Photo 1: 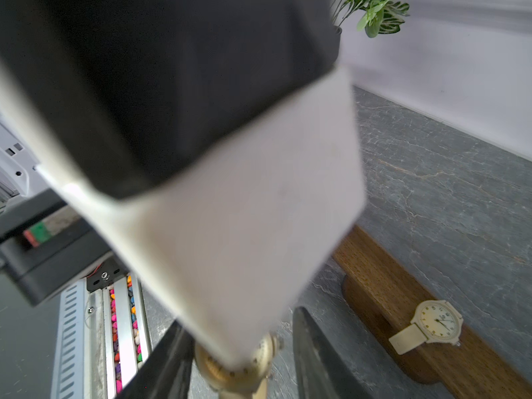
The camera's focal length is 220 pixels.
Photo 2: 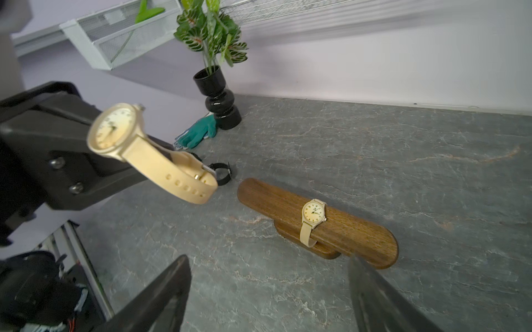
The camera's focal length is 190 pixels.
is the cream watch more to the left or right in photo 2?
Left
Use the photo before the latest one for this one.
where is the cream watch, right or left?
Right
